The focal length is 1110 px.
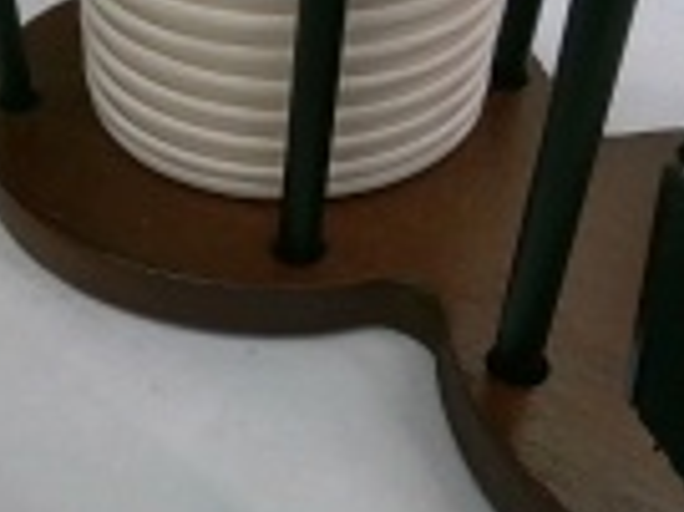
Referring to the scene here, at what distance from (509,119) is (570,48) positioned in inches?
3.22

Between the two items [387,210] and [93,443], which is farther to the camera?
[387,210]

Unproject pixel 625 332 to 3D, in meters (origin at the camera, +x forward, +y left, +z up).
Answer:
(0.165, -0.039, -0.011)

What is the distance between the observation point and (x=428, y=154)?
190mm

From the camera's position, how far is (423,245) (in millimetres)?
177

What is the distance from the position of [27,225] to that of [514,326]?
8.0 cm

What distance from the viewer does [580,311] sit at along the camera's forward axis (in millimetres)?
168

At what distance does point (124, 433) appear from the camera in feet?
0.512

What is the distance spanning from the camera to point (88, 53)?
0.188m

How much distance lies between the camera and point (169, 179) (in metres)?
0.183

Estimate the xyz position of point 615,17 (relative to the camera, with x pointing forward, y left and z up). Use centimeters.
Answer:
(12.0, -2.7, 2.4)

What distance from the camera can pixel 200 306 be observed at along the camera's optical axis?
169 millimetres

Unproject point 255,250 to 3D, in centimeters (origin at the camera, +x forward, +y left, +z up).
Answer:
(17.2, 1.4, 0.1)

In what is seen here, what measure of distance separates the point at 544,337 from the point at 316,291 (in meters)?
0.035

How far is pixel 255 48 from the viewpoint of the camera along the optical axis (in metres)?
0.163

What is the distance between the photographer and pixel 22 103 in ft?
0.635

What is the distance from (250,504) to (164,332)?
3.6cm

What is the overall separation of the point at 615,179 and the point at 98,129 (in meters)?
0.088

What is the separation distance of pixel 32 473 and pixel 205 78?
2.53 inches
